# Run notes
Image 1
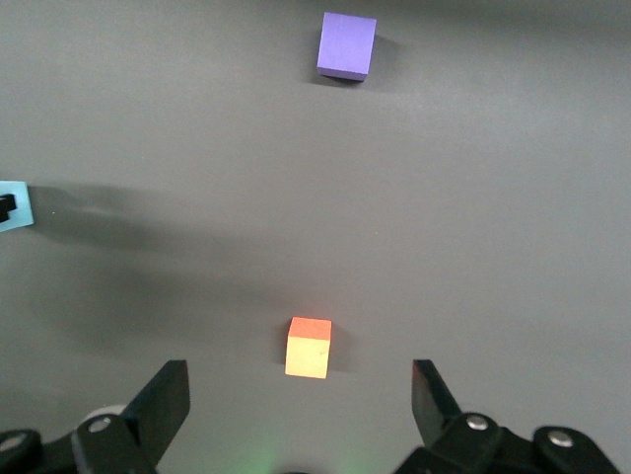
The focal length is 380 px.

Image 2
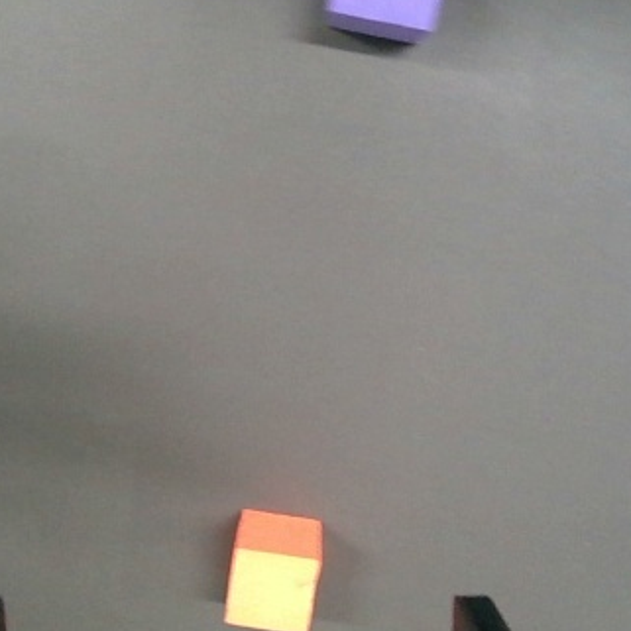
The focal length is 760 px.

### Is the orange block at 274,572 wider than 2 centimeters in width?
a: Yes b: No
a

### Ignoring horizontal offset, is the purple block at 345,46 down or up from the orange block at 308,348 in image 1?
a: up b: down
a

